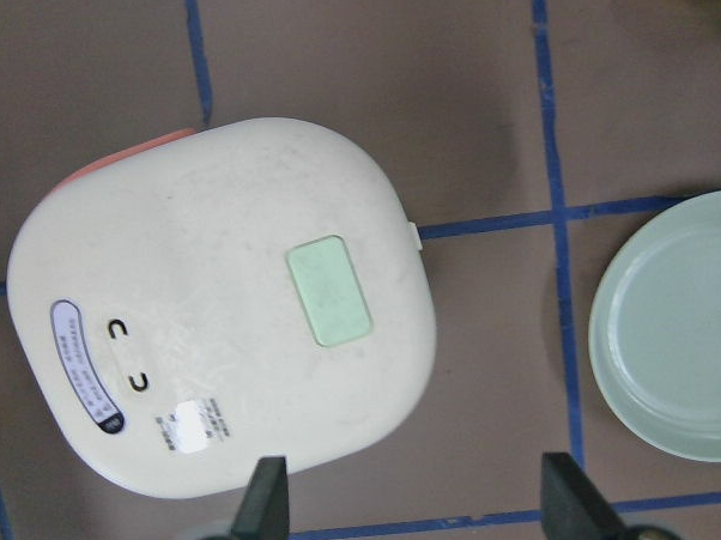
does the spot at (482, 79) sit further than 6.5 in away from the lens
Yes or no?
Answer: yes
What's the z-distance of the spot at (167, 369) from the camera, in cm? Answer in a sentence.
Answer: Measured from the camera, the spot at (167, 369) is 24.6 cm away.
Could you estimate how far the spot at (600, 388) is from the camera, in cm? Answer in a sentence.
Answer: Measured from the camera, the spot at (600, 388) is 40.0 cm away.
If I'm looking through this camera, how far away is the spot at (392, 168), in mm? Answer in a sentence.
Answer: In this image, the depth of the spot at (392, 168) is roughly 409 mm.
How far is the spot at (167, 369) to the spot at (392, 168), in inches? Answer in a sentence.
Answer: The spot at (167, 369) and the spot at (392, 168) are 9.0 in apart.
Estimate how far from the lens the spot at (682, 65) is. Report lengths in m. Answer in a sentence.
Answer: From where the picture was taken, the spot at (682, 65) is about 0.383 m away.
